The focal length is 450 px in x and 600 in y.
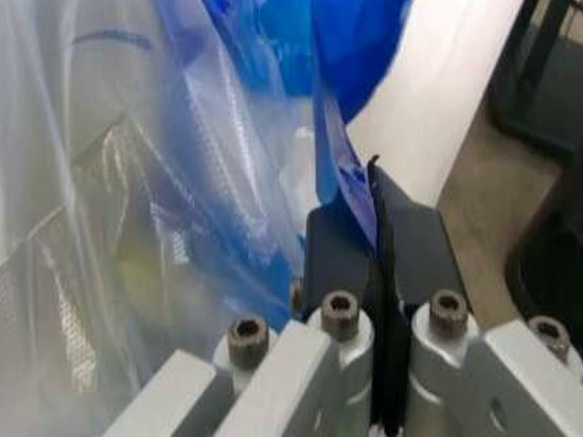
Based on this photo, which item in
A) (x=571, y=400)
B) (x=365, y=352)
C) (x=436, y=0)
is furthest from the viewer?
(x=436, y=0)

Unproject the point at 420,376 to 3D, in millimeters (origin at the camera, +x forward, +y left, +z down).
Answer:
(86, -25, 23)

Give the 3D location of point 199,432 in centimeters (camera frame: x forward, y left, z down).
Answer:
(7.3, 1.4, 2.5)

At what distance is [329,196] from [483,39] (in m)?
0.50

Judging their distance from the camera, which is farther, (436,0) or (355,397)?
(436,0)

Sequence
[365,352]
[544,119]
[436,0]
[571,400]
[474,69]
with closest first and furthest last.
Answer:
[571,400], [365,352], [436,0], [474,69], [544,119]

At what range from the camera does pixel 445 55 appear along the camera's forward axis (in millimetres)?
509

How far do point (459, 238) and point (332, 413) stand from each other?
33.73 inches

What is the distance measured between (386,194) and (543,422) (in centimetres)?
6.5

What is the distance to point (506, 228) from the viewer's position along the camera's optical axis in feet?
3.01

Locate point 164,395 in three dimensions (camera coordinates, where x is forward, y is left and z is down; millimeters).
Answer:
(74, 20, 21)

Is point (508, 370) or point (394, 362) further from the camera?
point (394, 362)

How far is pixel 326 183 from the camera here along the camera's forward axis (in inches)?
4.93

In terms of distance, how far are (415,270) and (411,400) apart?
2.1cm

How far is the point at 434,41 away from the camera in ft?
1.58

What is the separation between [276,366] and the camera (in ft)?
0.25

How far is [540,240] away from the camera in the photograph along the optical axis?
0.75 m

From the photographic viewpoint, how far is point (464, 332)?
85 millimetres

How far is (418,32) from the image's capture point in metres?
0.46

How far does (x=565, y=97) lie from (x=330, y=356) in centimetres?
128.8

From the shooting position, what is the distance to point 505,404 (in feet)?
0.23

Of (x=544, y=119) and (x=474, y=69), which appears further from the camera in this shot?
(x=544, y=119)

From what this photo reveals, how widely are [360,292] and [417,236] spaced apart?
0.071 feet
